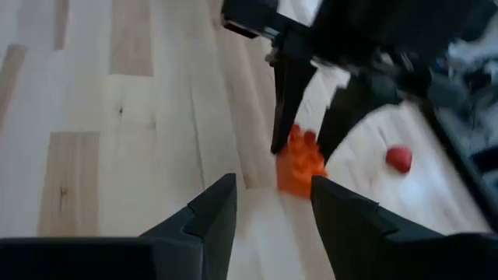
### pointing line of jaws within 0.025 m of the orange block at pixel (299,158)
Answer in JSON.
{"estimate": false}

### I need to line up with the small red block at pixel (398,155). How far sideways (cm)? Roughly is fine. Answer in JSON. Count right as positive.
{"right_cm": 21}

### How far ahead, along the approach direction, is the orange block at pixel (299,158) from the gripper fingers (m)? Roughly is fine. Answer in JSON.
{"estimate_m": 0.08}

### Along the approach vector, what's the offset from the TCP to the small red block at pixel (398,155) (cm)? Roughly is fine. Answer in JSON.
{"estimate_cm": 25}

